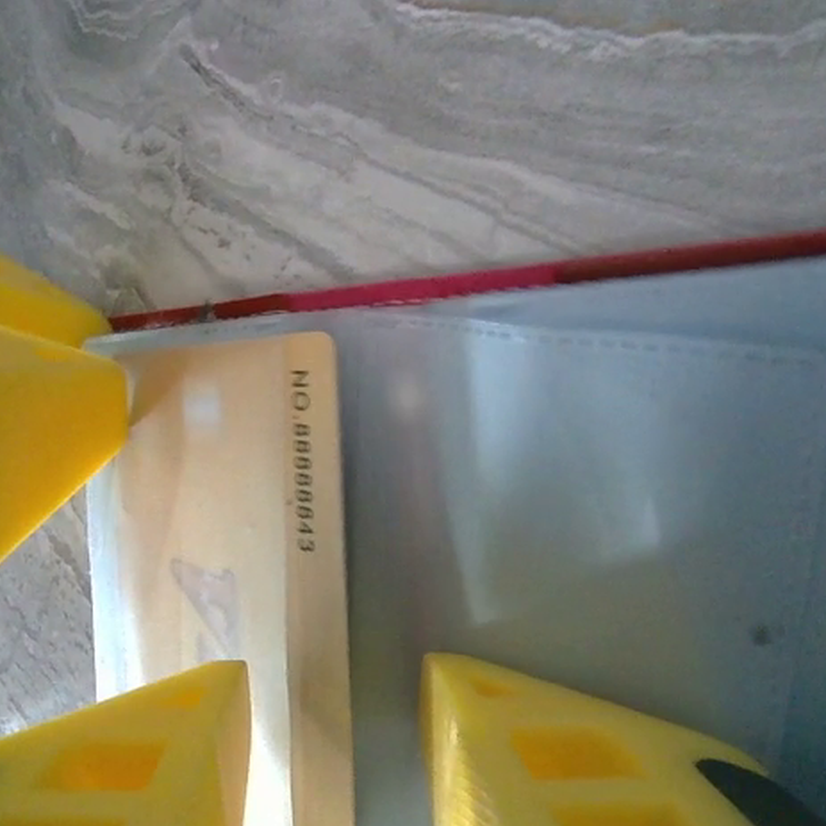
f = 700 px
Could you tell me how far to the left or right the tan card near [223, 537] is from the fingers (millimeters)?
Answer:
Maybe 18 millimeters to the left.
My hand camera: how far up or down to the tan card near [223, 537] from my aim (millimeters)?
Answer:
I'd say 7 millimeters up.
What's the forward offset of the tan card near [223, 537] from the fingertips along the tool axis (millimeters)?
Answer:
The tan card near [223, 537] is 25 millimeters ahead.
